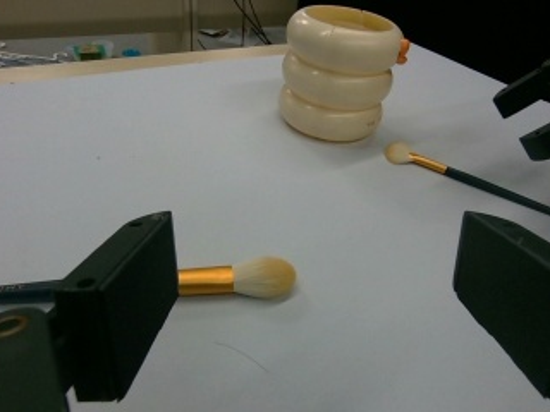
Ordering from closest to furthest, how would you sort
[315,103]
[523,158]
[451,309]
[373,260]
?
[451,309] < [373,260] < [315,103] < [523,158]

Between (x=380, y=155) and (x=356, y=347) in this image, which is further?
(x=380, y=155)

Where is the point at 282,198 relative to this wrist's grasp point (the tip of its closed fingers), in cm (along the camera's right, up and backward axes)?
(-0.7, 1.3, -17.0)

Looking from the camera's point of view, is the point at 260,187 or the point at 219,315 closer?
the point at 219,315

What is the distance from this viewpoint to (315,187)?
29.6 centimetres

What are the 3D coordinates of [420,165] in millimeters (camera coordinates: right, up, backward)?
(134, 37, -340)

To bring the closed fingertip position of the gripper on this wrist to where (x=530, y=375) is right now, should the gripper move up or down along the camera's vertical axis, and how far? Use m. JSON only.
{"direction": "down", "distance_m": 0.027}

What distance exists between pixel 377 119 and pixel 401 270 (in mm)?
165

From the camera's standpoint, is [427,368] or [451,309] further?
[451,309]

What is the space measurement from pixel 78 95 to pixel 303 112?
0.221 m

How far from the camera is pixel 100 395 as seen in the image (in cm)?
7.0

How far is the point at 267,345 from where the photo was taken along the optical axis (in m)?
0.191

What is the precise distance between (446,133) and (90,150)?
34.8 cm

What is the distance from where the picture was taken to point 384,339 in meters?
0.201

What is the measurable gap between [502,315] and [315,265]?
157mm

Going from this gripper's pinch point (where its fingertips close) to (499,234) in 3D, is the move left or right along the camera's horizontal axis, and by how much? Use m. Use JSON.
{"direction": "right", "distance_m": 0.037}

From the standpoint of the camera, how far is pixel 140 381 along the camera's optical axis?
0.560 feet

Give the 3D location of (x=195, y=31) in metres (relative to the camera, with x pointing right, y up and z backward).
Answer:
(-0.359, 0.788, -1.690)

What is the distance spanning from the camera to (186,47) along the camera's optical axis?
1.731 meters

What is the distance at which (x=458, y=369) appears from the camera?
0.628 ft

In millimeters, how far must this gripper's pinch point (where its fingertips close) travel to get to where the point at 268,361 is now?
101

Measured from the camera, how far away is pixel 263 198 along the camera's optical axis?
0.920 feet

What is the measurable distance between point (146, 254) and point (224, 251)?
158mm

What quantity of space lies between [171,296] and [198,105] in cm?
31.8

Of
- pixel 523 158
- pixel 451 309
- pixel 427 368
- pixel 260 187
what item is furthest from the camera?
pixel 523 158

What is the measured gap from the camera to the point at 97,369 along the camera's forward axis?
0.222ft

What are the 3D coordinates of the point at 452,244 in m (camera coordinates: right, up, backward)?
(0.129, -0.028, -0.264)
